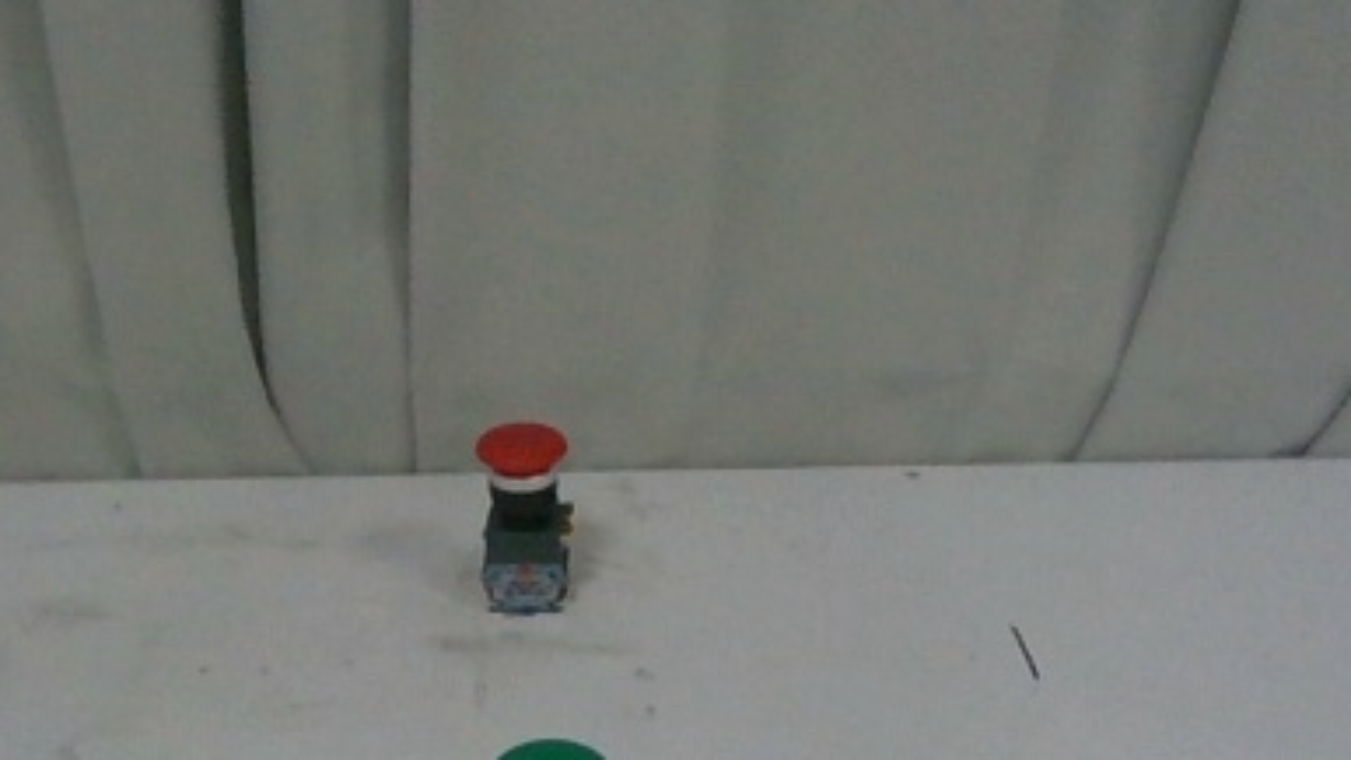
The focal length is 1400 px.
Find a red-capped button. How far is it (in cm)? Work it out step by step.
Position in the image: (516, 450)
Opposite edges: (477, 450), (565, 450)
Size in pixels = 565 - 477 = 88 px
Actual size ≈ 3.6 cm
Distance = focal length × actual size / size in pixels = 1400 × 3.6 / 88 = 57.3 cm
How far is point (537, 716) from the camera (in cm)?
53.7
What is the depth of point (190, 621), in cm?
59.9
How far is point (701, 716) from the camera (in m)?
0.53
